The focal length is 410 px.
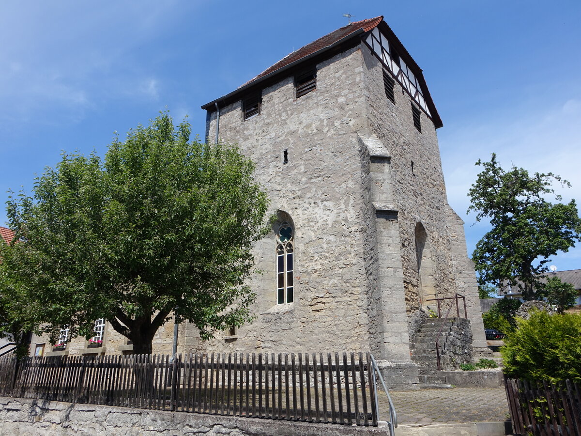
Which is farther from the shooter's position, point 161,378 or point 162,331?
point 162,331

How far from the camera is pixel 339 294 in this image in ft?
37.4

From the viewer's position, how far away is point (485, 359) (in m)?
12.2

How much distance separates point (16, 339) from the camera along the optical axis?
1166 cm

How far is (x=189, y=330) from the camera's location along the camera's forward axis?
532 inches

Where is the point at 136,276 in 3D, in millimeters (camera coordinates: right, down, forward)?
(-3298, 1262, 8711)

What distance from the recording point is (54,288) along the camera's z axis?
26.0 feet

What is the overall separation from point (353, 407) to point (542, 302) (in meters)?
15.5

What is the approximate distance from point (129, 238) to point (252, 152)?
317 inches

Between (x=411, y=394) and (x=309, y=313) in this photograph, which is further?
(x=309, y=313)

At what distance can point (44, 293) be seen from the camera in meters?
8.19

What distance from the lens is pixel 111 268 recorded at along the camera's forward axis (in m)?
8.23

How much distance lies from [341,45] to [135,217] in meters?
9.49

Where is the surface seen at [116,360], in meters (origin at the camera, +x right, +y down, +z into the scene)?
(-3.48, 2.85, 8.11)

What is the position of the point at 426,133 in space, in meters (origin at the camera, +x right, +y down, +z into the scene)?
(5.83, -3.62, 17.38)

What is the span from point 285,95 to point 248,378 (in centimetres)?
1131

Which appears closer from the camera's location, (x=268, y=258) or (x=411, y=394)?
(x=411, y=394)

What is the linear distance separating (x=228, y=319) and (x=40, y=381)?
4.57 meters

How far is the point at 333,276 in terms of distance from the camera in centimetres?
1170

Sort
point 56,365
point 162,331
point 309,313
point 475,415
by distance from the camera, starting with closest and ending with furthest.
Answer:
point 475,415 < point 56,365 < point 309,313 < point 162,331

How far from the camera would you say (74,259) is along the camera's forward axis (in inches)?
326

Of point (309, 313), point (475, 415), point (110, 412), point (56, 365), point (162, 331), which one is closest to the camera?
point (475, 415)

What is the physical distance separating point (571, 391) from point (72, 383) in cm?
887
